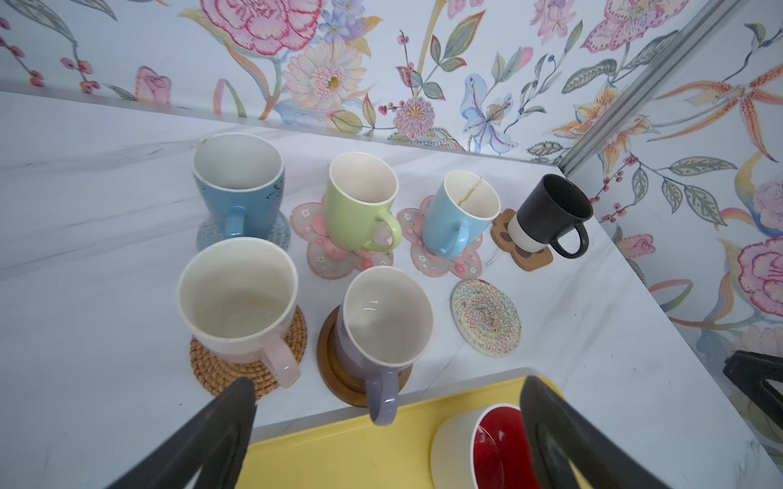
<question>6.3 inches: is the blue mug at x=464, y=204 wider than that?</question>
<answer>no</answer>
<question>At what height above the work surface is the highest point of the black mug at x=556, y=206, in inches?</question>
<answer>approximately 4.3 inches</answer>
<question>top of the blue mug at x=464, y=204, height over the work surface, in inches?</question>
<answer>approximately 4.2 inches</answer>
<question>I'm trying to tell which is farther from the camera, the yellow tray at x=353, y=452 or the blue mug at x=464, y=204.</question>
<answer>the blue mug</answer>
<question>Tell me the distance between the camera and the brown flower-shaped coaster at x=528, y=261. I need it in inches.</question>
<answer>approximately 18.6 inches</answer>
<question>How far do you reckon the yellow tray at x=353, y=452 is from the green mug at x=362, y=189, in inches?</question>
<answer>approximately 10.7 inches</answer>
